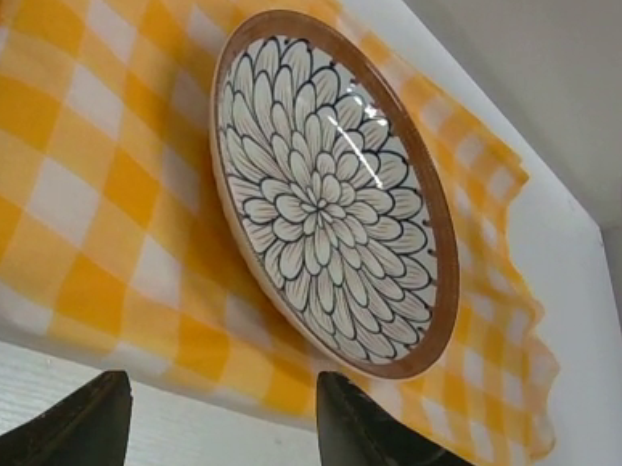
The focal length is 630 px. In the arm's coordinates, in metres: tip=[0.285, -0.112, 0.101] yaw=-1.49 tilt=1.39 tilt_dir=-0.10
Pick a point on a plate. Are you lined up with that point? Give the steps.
Plate: at (333, 196)
Where the gripper would land if it went straight down: (41, 453)
Offset right in the picture ≈ 0.150 m
Offset up in the picture ≈ 0.168 m
Picture right, in the arm's axes = (cos(yaw), sin(yaw)) = (cos(-1.49), sin(-1.49)) = (0.081, -0.997)
Picture up, in the arm's axes = (-sin(yaw), cos(yaw)) = (0.997, 0.081)
Move = offset right · picture right + offset up · picture up = 0.150 · (0.081, -0.997) + 0.168 · (0.997, 0.081) = (0.180, -0.136) m
New position = tip + move = (0.285, -0.112) + (0.180, -0.136) = (0.465, -0.248) m
Length of the move = √(0.180² + (-0.136)²) = 0.226 m
Lined up (within 0.02 m)? 0.226 ≥ 0.02, so no
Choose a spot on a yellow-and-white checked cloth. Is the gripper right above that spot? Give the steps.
Yellow-and-white checked cloth: at (76, 227)
Where the gripper would land if it went straight down: (41, 453)
Offset right in the picture ≈ -0.008 m (measured parallel to the ground, though from here the point appears right of the landing spot)
Offset up in the picture ≈ 0.077 m
Picture right, in the arm's axes = (cos(yaw), sin(yaw)) = (cos(-1.49), sin(-1.49)) = (0.081, -0.997)
Picture up, in the arm's axes = (-sin(yaw), cos(yaw)) = (0.997, 0.081)
Move = offset right · picture right + offset up · picture up = -0.008 · (0.081, -0.997) + 0.077 · (0.997, 0.081) = (0.076, 0.014) m
New position = tip + move = (0.285, -0.112) + (0.076, 0.014) = (0.361, -0.098) m
Length of the move = √(0.076² + 0.014²) = 0.077 m
Lined up (within 0.02 m)? 0.077 ≥ 0.02, so no
